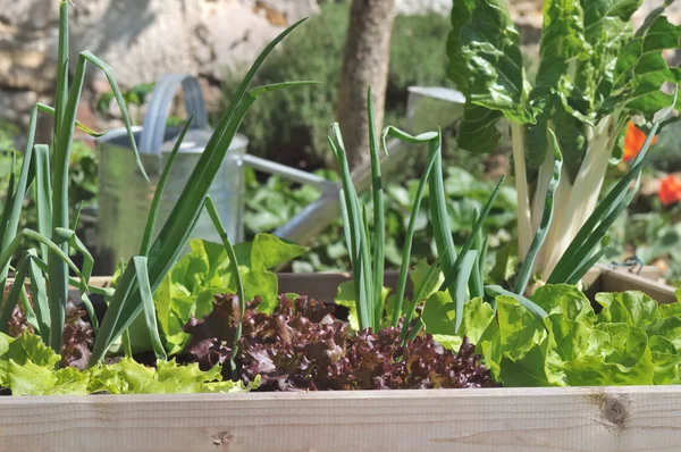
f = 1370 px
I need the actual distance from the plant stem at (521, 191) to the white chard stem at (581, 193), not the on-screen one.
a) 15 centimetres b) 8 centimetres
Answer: b
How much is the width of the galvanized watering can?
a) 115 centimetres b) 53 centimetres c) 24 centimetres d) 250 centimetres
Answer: c
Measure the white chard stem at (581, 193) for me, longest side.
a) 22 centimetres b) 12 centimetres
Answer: a
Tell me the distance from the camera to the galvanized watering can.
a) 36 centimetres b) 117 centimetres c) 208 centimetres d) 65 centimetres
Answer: c
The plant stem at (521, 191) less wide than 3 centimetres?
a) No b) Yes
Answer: b
